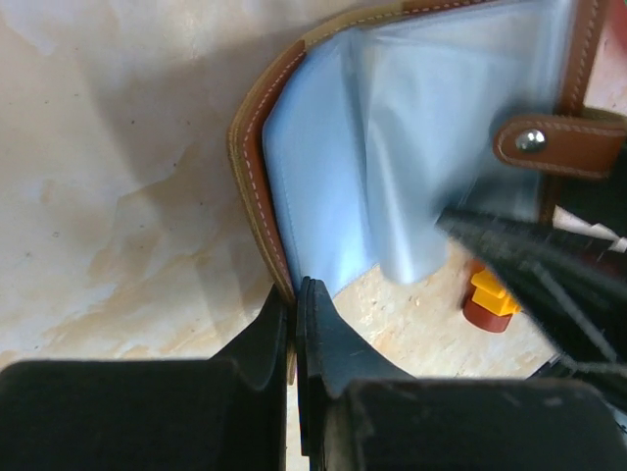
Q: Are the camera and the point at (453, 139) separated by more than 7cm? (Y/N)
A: Y
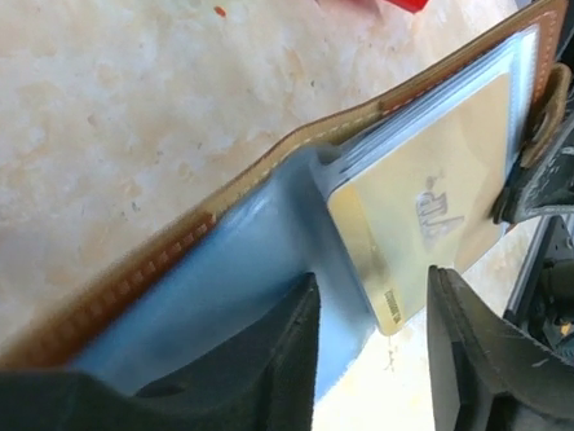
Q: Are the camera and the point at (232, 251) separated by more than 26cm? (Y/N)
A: N
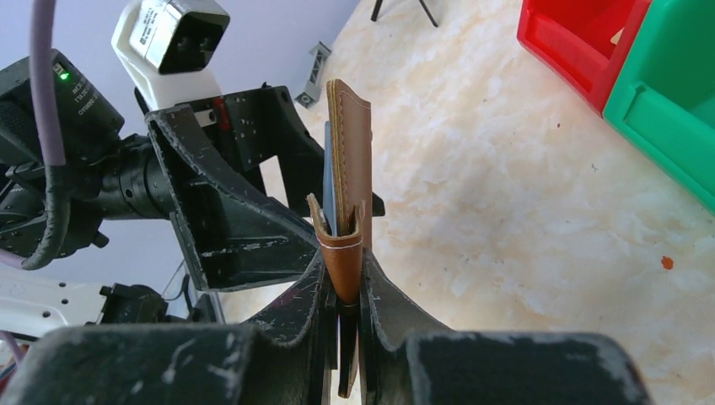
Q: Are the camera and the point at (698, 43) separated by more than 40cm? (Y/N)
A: N
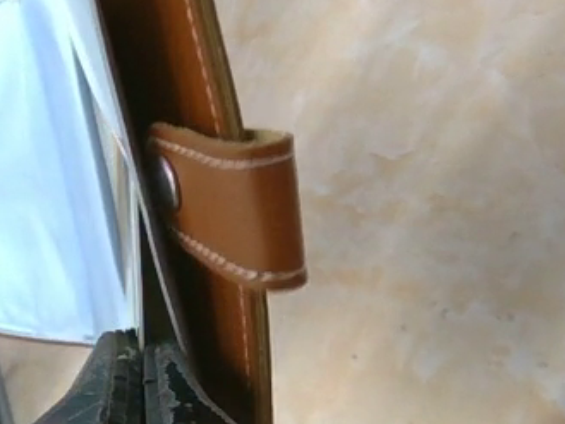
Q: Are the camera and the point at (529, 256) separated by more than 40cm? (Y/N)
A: N
